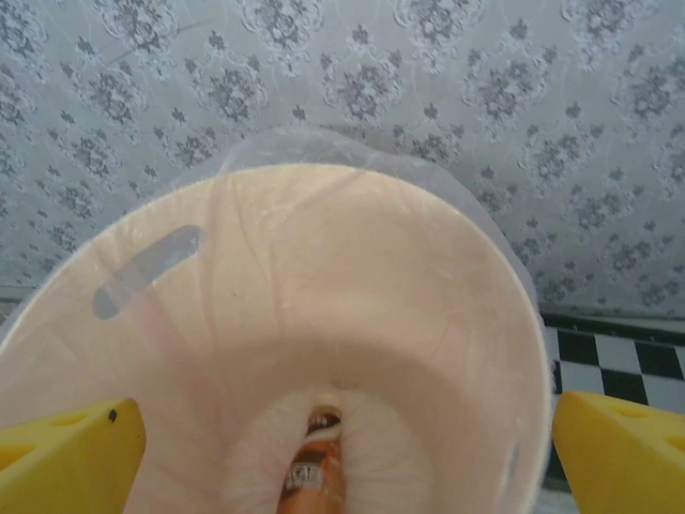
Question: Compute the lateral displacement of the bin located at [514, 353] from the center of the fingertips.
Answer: That's 8.2 centimetres to the right.

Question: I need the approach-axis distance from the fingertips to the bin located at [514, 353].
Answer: About 9.3 centimetres.

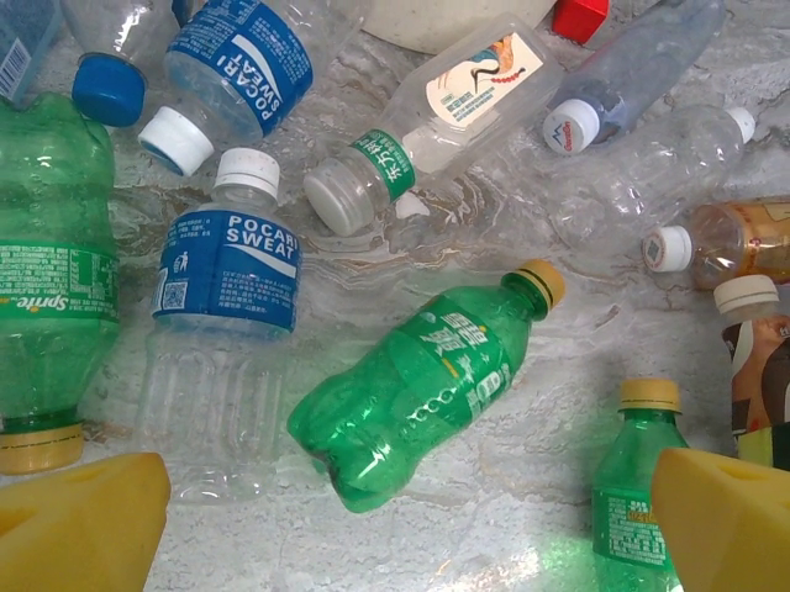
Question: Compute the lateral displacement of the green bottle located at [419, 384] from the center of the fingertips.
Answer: That's 0.5 centimetres to the right.

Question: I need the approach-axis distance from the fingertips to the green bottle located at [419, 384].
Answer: About 10.8 centimetres.

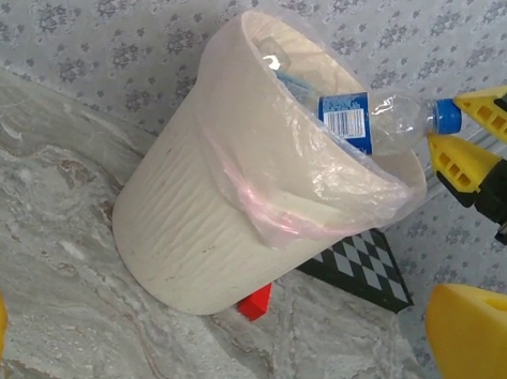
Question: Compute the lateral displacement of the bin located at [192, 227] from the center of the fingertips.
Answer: That's 2.1 centimetres to the left.

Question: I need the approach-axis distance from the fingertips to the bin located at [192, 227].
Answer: About 29.0 centimetres.

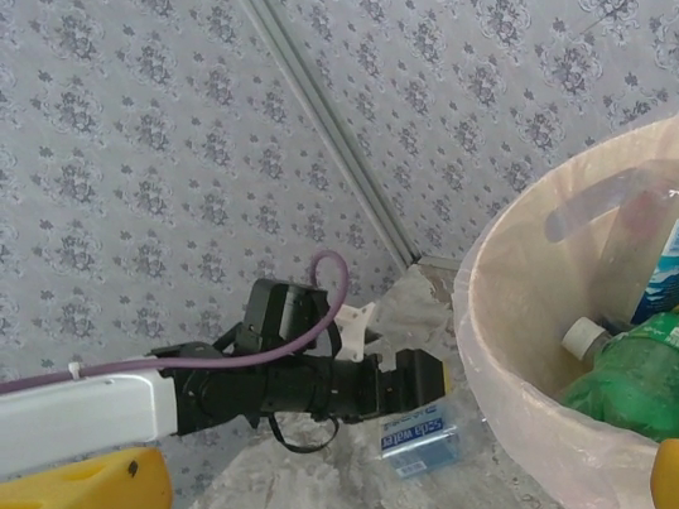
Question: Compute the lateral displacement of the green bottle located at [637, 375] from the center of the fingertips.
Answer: That's 12.4 centimetres to the right.

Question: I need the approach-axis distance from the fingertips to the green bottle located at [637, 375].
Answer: About 14.6 centimetres.

